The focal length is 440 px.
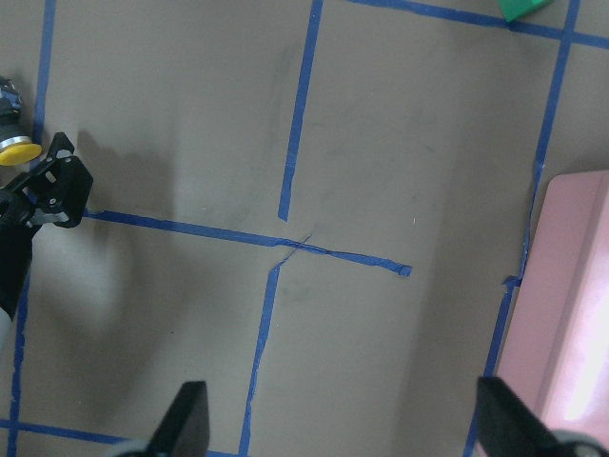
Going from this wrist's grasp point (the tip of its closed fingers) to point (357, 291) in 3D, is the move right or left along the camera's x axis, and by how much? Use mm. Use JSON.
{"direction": "right", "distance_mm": 40}

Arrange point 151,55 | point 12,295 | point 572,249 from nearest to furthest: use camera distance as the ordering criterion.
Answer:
point 12,295 → point 572,249 → point 151,55

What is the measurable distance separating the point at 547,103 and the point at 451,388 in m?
0.30

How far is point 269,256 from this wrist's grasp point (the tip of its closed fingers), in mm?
285

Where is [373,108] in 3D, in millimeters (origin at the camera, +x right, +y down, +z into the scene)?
(64, -116, 420)

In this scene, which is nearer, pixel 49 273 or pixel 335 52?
pixel 335 52

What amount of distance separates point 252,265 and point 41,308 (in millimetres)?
218

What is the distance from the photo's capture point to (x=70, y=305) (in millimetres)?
444

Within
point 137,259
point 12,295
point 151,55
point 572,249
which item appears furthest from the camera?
point 137,259

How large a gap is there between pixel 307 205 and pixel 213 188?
0.09m

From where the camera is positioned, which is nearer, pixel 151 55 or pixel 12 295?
pixel 12 295

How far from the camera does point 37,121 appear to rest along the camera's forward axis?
418 mm

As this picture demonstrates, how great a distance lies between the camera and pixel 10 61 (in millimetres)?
410

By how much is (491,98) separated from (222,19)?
0.26 meters

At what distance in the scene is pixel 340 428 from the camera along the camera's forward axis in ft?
1.53

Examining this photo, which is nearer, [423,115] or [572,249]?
[572,249]

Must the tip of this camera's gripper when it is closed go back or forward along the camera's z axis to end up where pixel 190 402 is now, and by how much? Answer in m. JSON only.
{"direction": "back", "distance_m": 0.031}

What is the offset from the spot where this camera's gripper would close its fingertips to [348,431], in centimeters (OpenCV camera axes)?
(3.3, 15.6, 30.7)

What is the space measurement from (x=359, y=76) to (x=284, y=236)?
6.63 inches

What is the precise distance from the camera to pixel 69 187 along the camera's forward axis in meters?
0.36

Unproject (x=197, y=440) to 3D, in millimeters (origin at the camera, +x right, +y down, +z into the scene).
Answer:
(-33, 64, 133)

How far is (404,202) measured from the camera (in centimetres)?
43.3

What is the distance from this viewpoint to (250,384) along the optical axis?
459 mm

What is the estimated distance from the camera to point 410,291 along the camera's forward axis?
1.465 ft

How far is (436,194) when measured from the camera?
0.43m

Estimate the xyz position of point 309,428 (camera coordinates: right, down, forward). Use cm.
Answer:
(0.4, 21.0, 46.7)

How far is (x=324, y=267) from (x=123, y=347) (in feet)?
0.73
